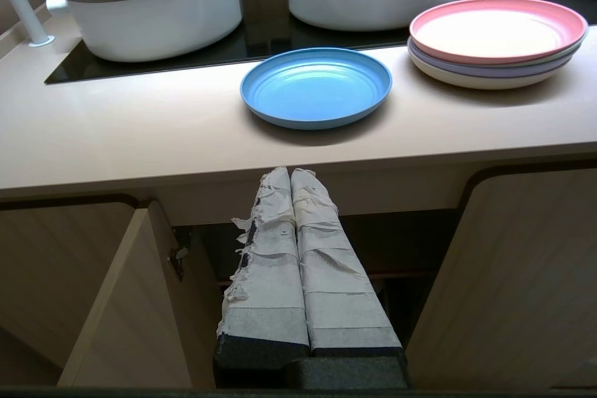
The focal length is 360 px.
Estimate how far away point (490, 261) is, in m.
0.53
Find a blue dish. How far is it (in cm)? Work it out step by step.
Position in the image: (314, 89)
Endpoints: (240, 88), (389, 88)
Size in the image = 389 - 240 = 149 px
Actual size ~ 19.5 cm
Distance from the camera = focal length * actual size / size in the image = 360 * 19.5 / 149 = 47.1 cm
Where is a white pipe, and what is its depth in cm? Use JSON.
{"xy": [41, 39], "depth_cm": 77.2}
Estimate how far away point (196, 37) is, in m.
0.61
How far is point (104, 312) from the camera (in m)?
0.34
